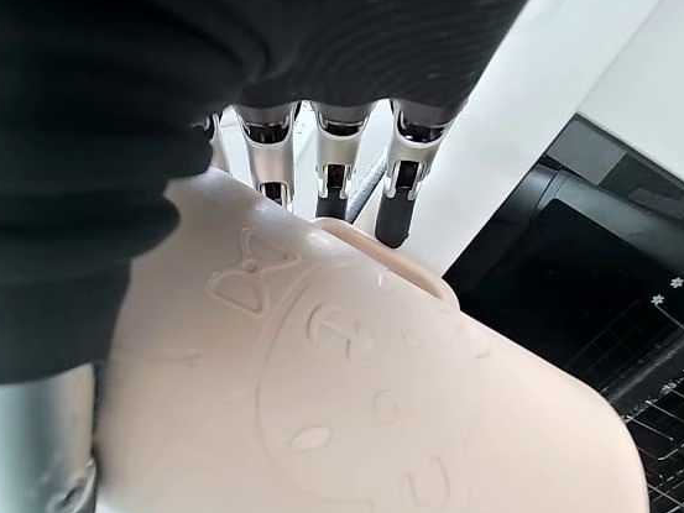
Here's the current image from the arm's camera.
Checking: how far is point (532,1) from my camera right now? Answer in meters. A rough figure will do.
0.18 meters
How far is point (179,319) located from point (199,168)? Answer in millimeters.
36 millimeters
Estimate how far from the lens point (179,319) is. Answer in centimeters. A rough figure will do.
8 centimeters
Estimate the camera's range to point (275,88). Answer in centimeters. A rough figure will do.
8 centimeters
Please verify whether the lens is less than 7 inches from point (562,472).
yes
